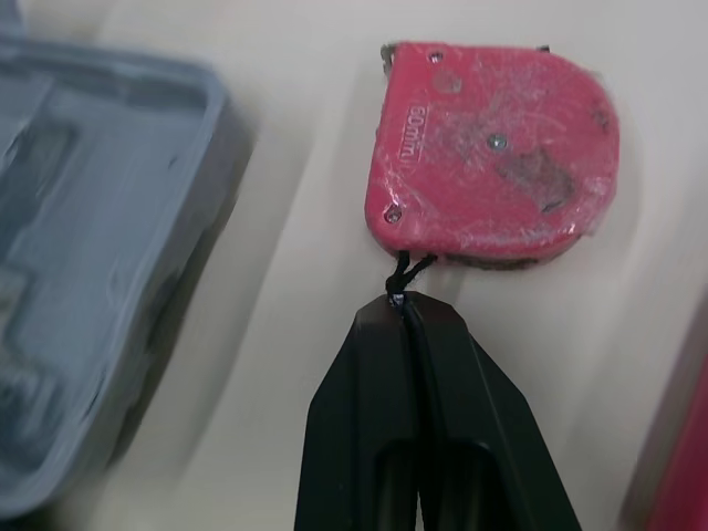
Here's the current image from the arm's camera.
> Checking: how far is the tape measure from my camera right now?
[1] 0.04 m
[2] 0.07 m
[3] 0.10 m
[3] 0.10 m
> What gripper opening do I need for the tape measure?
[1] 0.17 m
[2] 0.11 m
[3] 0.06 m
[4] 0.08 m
[3] 0.06 m
